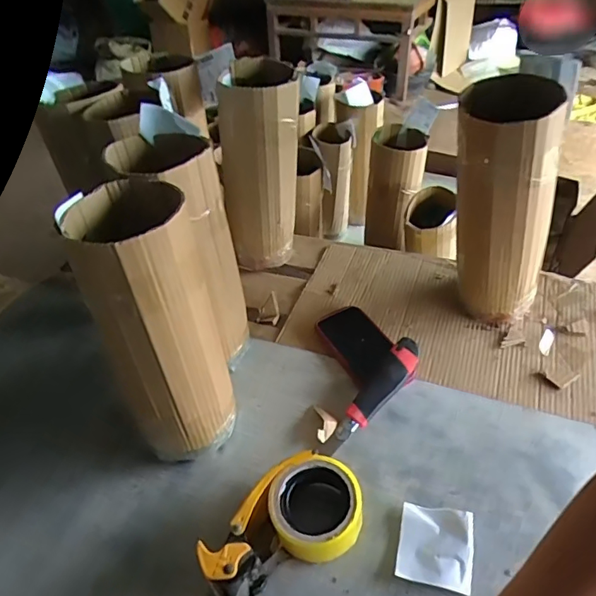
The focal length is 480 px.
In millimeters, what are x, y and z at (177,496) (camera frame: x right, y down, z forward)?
(-140, 229, 558)

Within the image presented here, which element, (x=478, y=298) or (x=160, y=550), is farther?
(x=478, y=298)

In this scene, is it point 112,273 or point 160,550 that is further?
point 160,550

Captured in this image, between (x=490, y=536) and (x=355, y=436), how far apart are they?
17.5 cm

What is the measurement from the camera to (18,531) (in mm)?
541

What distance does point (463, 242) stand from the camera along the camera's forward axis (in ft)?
2.166

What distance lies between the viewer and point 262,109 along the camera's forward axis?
611 millimetres

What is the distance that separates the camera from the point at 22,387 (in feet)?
2.231

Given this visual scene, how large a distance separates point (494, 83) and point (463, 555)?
48.8cm

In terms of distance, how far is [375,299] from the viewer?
754 mm

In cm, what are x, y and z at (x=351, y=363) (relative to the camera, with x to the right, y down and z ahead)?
(7.3, 8.9, 65.9)

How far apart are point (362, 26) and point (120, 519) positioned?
2.703m

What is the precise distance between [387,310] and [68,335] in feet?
1.626

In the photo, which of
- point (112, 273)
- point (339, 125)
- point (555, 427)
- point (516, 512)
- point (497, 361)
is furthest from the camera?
point (339, 125)

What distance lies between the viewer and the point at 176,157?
1.844 ft

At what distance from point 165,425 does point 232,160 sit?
1.232 feet

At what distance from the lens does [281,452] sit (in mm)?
585

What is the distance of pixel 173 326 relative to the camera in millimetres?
453

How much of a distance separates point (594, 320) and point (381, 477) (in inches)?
15.27

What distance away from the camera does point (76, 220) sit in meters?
0.448

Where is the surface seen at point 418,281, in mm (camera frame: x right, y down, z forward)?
(200, -28, 798)

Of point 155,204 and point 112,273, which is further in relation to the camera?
point 155,204

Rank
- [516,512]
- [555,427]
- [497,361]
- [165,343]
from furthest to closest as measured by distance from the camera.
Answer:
[497,361], [555,427], [516,512], [165,343]
